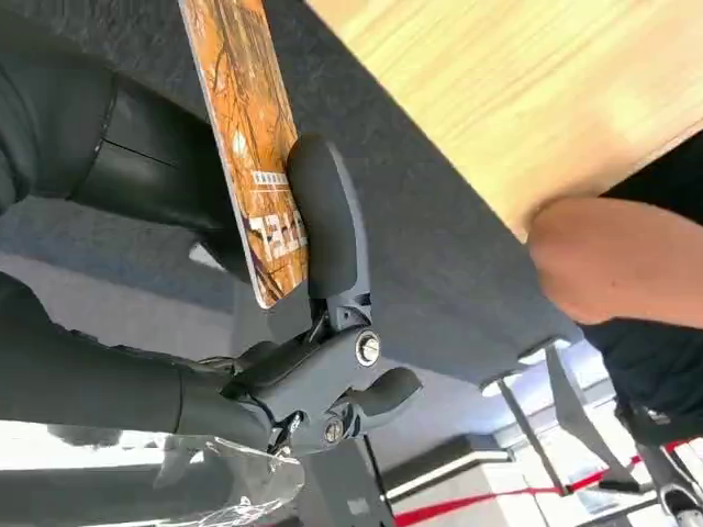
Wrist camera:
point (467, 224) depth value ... 1890 millimeters
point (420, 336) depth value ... 2648 millimeters
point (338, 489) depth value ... 1032 millimeters
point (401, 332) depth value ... 2514 millimeters
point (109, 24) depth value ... 830 millimeters
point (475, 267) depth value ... 2208 millimeters
